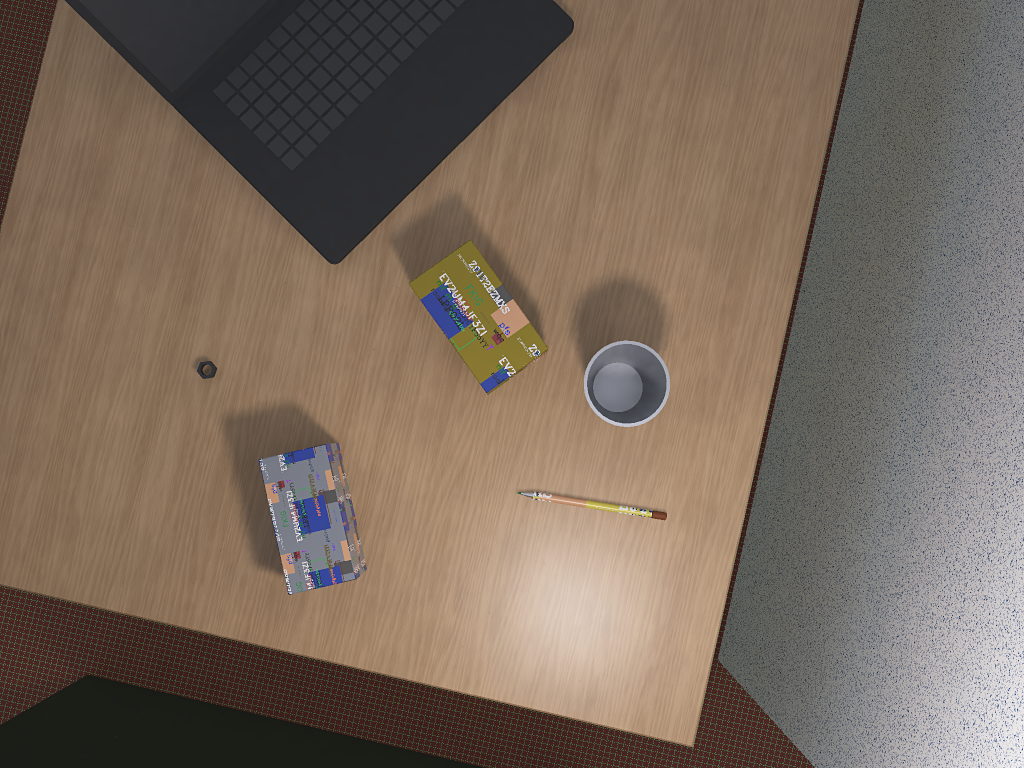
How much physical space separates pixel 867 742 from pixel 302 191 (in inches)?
29.37

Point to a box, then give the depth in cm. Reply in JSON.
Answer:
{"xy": [313, 517], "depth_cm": 106.2}

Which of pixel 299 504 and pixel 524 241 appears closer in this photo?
pixel 299 504

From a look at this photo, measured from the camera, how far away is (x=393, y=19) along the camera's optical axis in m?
1.15

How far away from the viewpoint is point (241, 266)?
1.15 meters

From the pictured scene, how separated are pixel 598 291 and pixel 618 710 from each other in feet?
1.34

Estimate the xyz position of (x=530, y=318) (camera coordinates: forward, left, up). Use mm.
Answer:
(1149, -18, 64)

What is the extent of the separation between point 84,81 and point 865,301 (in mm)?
918

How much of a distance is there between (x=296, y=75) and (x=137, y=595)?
0.53 metres

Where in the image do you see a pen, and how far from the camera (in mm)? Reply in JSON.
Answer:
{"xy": [595, 505], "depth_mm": 1134}

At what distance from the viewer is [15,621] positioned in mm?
1790

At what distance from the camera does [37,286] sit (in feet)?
3.77

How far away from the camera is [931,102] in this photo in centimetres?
134.7

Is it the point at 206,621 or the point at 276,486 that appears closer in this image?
the point at 276,486

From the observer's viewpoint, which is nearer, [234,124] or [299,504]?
[299,504]

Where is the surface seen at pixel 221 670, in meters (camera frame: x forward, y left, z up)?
(1.787, 0.443, -0.437)

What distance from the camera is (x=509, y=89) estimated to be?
1.15 metres

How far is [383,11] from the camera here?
114.8cm

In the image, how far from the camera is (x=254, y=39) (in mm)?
1148
